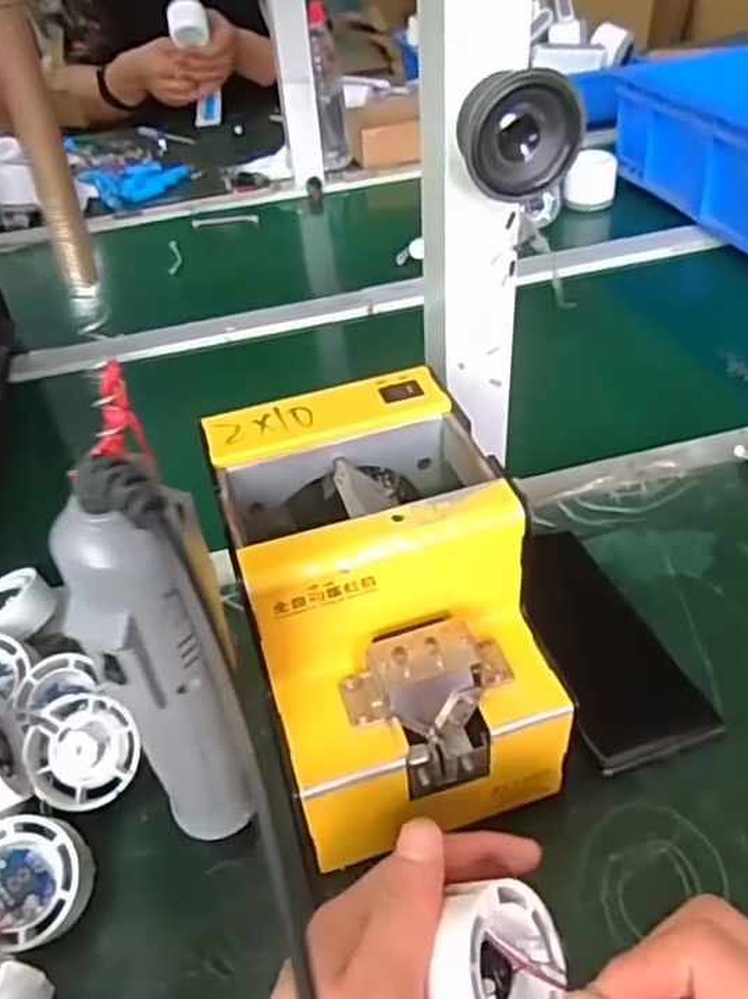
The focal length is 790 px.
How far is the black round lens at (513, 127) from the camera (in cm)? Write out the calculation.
Edges: (520, 70), (520, 204)
Physical size ≈ 6.0 cm
Size in pixels = 204 − 70 = 134 px
Distance = focal length × physical size ÷ size in pixels = 790 × 6.0 ÷ 134 = 35.4 cm
